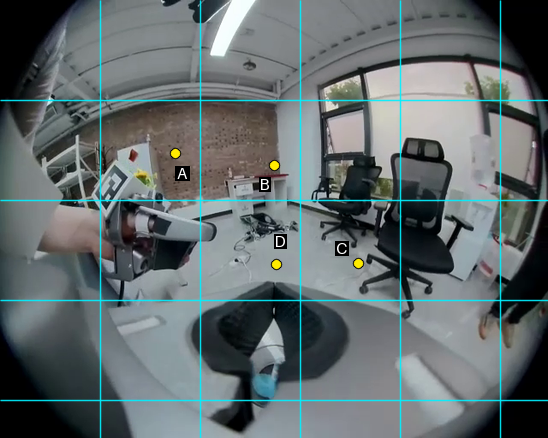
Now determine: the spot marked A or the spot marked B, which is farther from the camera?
The spot marked B
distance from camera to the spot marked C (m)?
1.12 m
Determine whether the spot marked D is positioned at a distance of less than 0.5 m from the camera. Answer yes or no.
No
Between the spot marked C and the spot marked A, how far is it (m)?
3.31 m
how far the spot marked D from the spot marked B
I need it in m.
2.68 m
